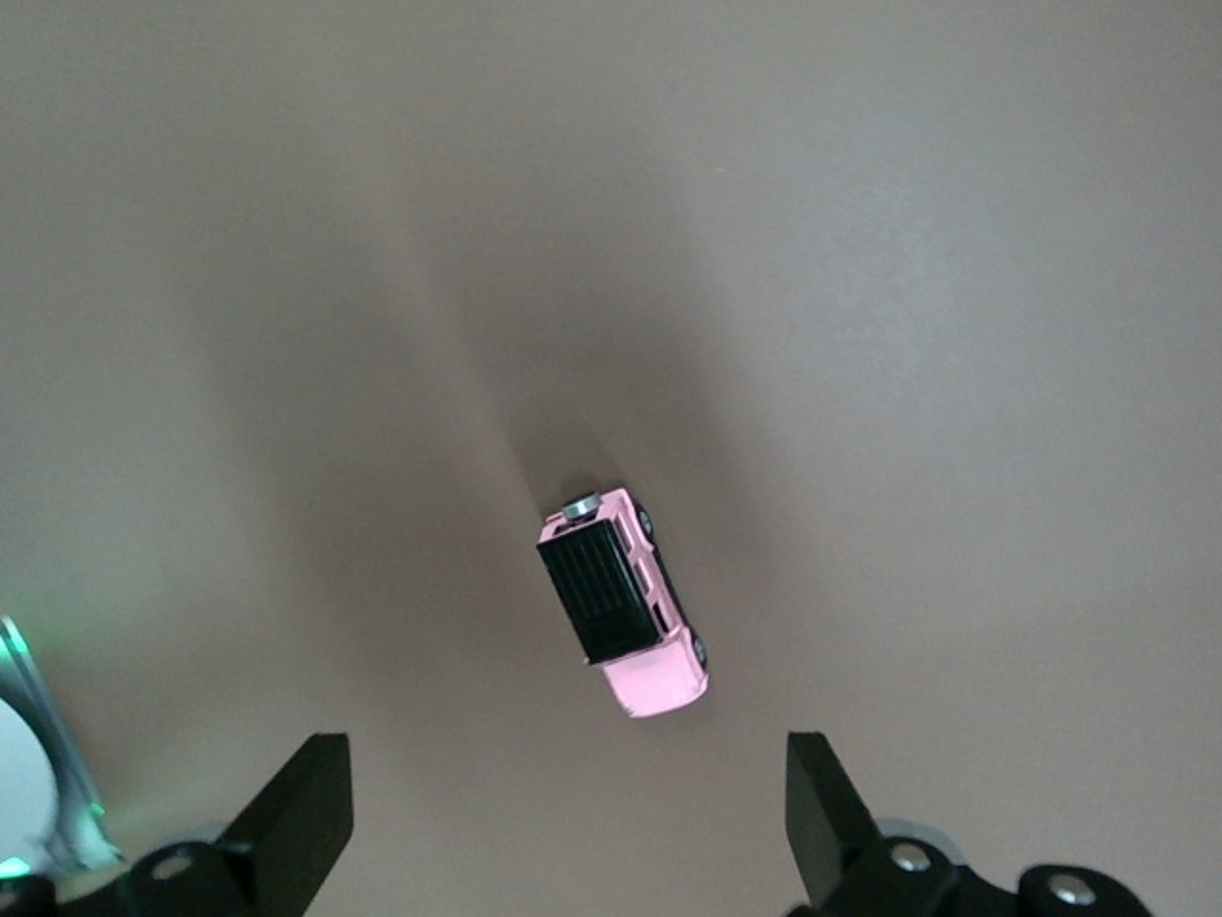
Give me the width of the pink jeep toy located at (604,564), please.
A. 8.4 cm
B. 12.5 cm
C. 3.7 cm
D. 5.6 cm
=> D
